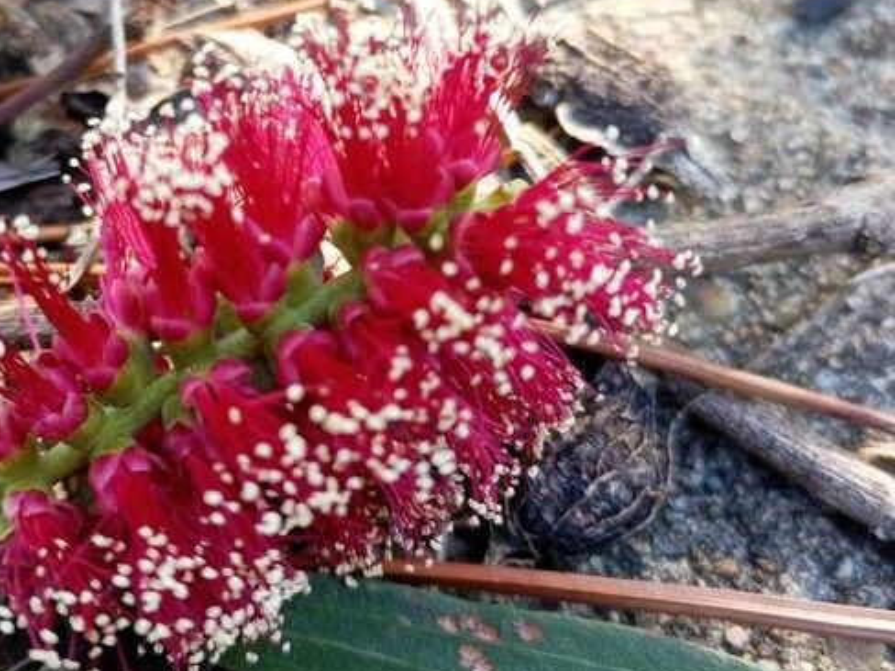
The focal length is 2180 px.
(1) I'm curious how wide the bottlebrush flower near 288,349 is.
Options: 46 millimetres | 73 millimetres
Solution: 46 millimetres
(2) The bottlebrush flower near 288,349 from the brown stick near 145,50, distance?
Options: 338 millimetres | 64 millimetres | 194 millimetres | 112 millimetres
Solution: 64 millimetres
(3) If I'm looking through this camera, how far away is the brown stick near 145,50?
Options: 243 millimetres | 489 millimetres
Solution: 243 millimetres
